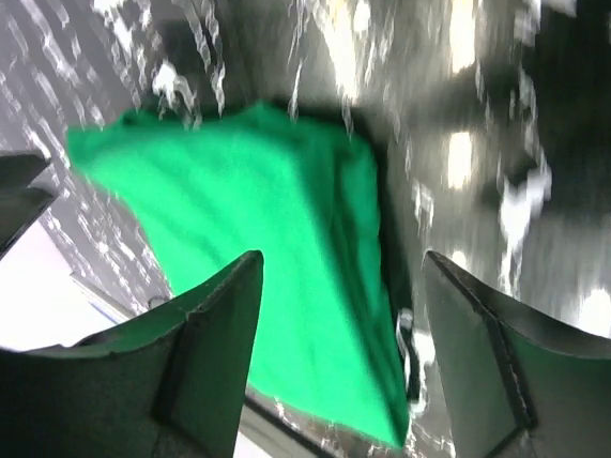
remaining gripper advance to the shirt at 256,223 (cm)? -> 3.9cm
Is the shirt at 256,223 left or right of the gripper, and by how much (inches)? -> left: 1.6in
